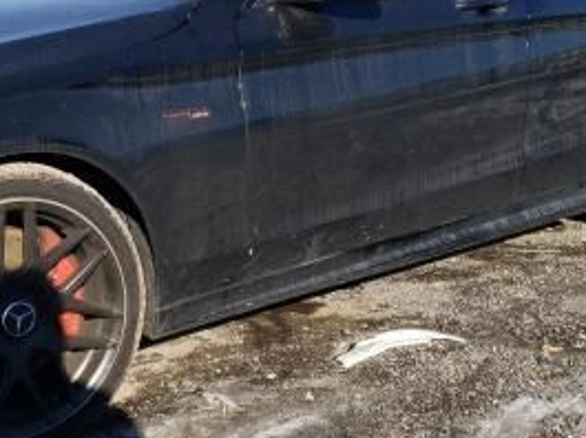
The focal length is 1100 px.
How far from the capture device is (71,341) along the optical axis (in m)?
2.94

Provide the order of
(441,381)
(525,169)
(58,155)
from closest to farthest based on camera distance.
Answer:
1. (58,155)
2. (441,381)
3. (525,169)

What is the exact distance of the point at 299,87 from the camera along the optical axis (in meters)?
3.27

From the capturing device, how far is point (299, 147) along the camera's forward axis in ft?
10.8

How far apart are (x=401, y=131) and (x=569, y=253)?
157 centimetres

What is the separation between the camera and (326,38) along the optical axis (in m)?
3.32

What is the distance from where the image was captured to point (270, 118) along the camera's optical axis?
320 centimetres

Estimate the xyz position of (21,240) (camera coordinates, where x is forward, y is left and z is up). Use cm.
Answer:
(278, 70, -6)

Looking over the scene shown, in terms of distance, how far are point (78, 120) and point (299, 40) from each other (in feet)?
2.58

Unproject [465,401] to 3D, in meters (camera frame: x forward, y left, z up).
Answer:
(3.28, -0.48, -0.52)

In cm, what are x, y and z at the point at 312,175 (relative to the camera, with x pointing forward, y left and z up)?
(334, -6, 13)

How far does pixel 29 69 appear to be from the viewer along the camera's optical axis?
2727mm

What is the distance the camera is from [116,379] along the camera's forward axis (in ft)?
9.94

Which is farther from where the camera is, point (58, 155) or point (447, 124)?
point (447, 124)

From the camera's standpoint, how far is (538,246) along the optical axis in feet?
16.3

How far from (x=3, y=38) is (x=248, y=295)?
1.05 meters

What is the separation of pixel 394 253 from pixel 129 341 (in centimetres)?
106

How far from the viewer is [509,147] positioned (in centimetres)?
400

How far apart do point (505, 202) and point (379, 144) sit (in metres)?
0.76

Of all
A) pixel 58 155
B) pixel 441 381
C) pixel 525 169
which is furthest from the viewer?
pixel 525 169

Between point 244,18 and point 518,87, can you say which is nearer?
point 244,18

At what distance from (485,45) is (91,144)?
63.1 inches

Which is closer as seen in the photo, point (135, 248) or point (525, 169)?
point (135, 248)
